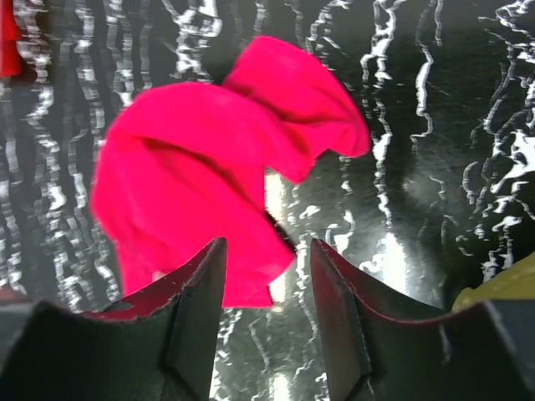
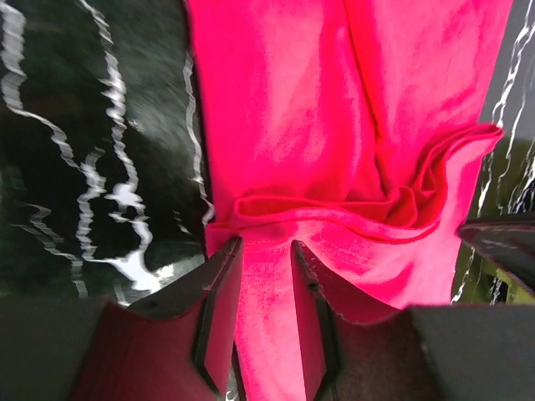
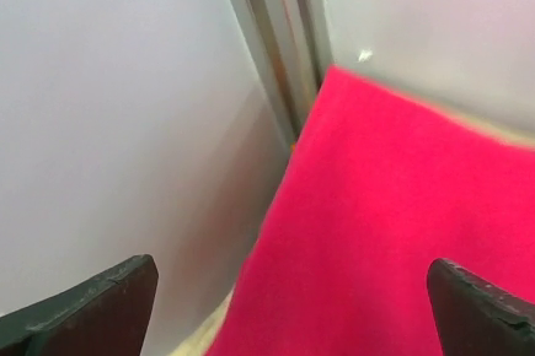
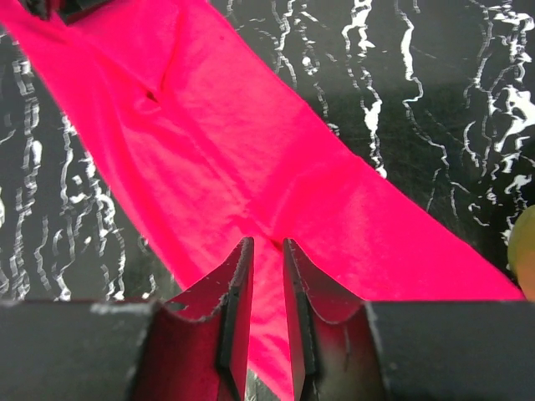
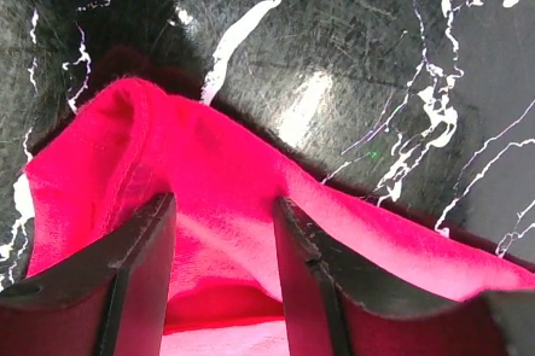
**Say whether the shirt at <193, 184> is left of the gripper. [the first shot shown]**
Yes.

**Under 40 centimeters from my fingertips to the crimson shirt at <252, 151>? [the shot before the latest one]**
Yes.

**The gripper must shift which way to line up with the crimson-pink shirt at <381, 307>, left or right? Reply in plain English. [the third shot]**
Aligning the TCP with the crimson-pink shirt at <381, 307> requires a shift to the right.

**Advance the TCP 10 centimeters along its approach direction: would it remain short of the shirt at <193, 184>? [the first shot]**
Yes.

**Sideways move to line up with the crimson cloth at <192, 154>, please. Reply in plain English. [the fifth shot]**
Compared with the fingertips, the crimson cloth at <192, 154> sits off to the side by 0.9 centimeters left.

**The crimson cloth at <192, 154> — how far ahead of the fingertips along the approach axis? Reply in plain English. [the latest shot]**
Along where the gripper points, the separation between its tips and the crimson cloth at <192, 154> is 0.8 centimeters.

